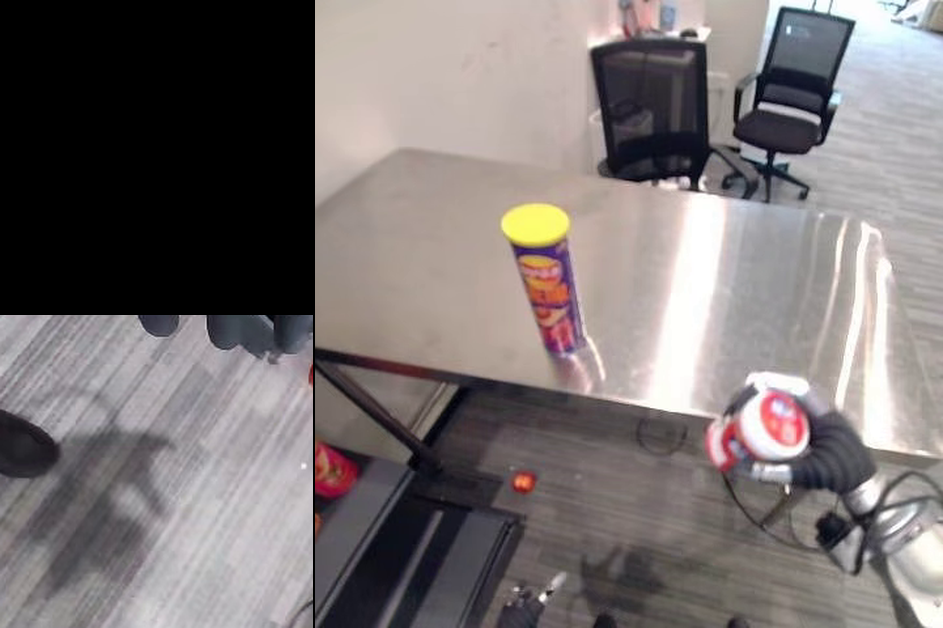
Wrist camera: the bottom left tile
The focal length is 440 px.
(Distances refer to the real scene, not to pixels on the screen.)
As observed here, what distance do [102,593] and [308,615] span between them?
32.0cm

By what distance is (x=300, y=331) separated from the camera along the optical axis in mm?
177

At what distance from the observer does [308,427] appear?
2.231 feet

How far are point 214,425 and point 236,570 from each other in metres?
0.22

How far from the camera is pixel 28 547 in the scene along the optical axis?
2.011ft

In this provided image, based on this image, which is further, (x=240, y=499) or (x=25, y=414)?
(x=240, y=499)

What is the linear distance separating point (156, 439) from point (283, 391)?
213 millimetres

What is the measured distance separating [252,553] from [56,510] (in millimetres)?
280

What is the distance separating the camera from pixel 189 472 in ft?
2.12

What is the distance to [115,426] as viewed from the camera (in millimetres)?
626

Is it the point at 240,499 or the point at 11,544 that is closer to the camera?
the point at 11,544

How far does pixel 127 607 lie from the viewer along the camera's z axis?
636mm

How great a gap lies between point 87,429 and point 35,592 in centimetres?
21.2

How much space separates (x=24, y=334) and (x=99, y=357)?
8.9 centimetres

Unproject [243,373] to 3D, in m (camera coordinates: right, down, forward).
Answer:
(0.130, -0.149, 0.656)

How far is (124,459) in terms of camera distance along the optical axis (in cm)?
63.0

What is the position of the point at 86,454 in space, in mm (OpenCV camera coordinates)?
(-85, -24, 621)

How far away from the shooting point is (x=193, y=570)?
65.1 centimetres

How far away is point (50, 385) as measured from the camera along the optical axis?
60.9 centimetres

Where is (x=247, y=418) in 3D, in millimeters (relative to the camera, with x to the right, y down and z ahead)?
(137, -80, 660)
